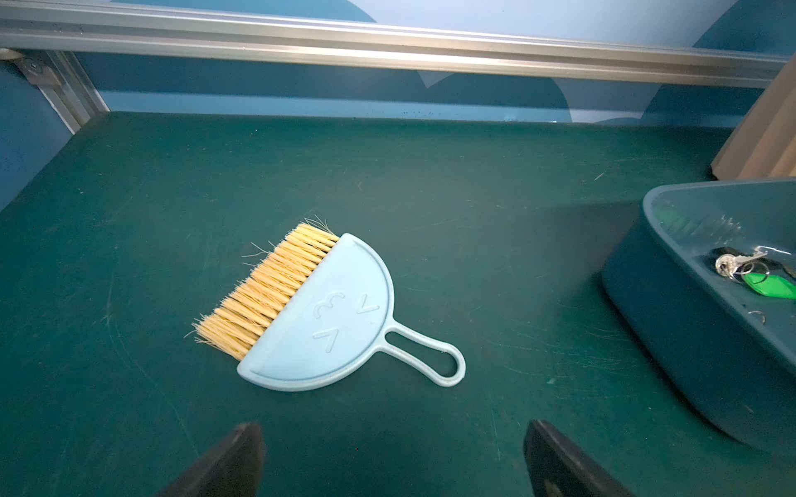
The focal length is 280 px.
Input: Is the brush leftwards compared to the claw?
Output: yes
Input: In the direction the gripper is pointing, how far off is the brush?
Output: around 8 centimetres
